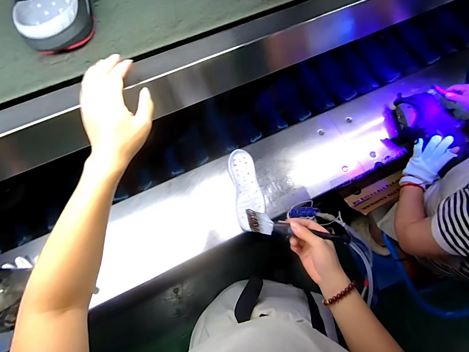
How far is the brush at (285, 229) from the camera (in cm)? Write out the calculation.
Edge pixels: (246, 213), (349, 242)
True span across the line of sight ≈ 18.2 cm
Span in the image = √((349 - 246)² + (242 - 213)²) = 107 px
Focal length ≈ 260 px
Distance = focal length · true span / span in the image = 260 · 18.2 / 107 = 44.2 cm
